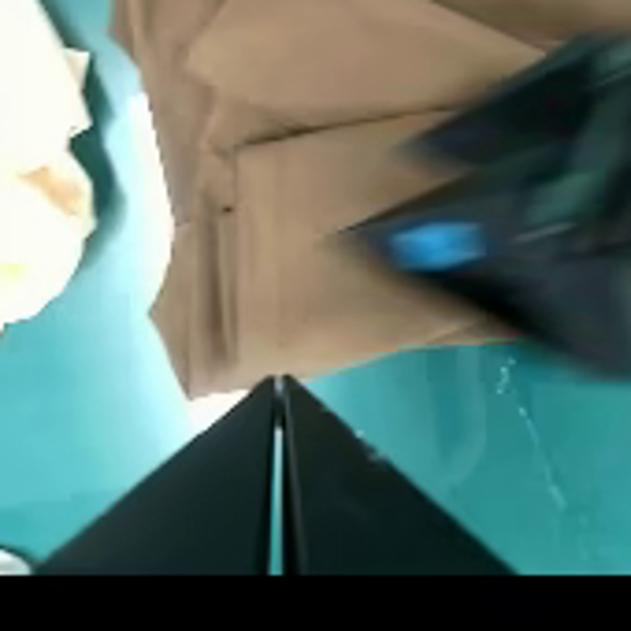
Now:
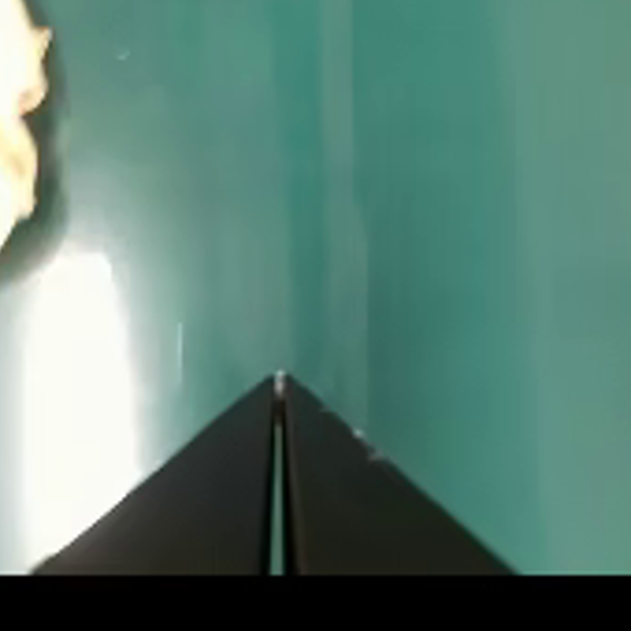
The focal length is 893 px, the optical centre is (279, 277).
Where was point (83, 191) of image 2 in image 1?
[137, 190]
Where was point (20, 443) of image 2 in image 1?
[117, 411]
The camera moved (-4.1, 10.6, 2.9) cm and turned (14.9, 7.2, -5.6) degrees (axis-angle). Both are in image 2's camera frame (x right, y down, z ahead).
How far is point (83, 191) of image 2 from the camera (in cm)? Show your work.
Match in image 1: (137, 190)
Lens distortion: small
With the camera's turn undone = (137, 190) rotated by (-14.9, -7.2, 5.6) degrees = (15, 405)
Parallax in y = 405 − 191 = 214 px
Pixels from centre = 405 − 277 = 128 px
Depth = (focal length × move down − pixels from centre × move ahead) / parallax = (893 × 10.6 − 128 × 2.9) / 214 = (9465.8 − 371.2) / 214 = 9094.6 / 214 = 42.5 cm
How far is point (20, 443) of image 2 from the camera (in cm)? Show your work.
Match in image 1: (117, 411)
Lens distortion: small
With the camera's turn undone = (117, 411) rotated by (-14.9, -7.2, 5.6) degrees = (-46, 648)
Parallax in y = 648 − 443 = 205 px
Pixels from centre = 648 − 277 = 371 px
Depth = (focal length × move down − pixels from centre × move ahead) / parallax = (893 × 10.6 − 371 × 2.9) / 205 = (9465.8 − 1075.9) / 205 = 8389.9 / 205 = 40.9 cm
